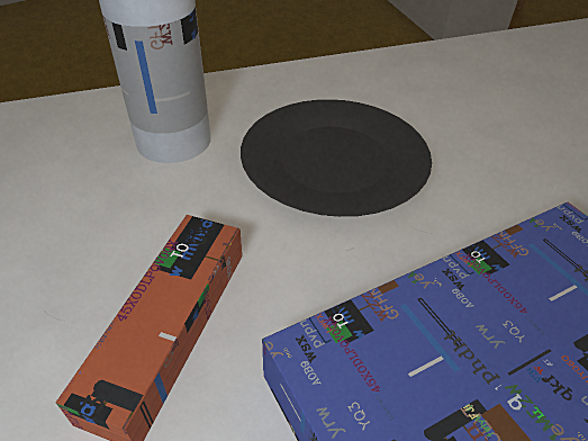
depth from camera for the box at pixel (153, 334)
Answer in centimetres. Answer: Somewhere near 34.0 centimetres.
How far does the spot at (480, 347) lie from the point of view of this shot, in centimetres? Answer: 32.4 centimetres or so.
The spot at (120, 30) and the spot at (451, 329): which is further from the camera? Answer: My answer is the spot at (120, 30).
How far does the plate at pixel (335, 158) lie from the point of view of this shot, in centimetres? Answer: About 54.5 centimetres.
